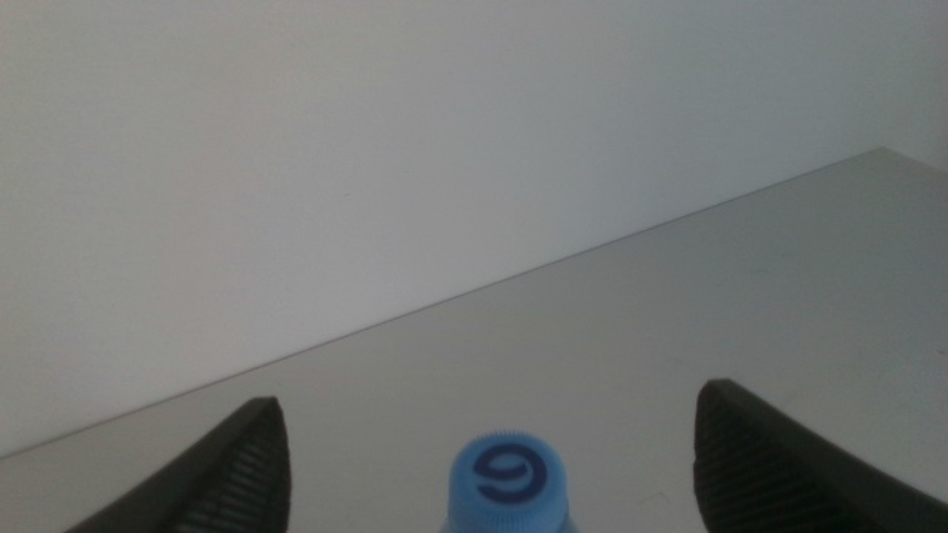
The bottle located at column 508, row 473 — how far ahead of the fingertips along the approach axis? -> 4.6 centimetres.
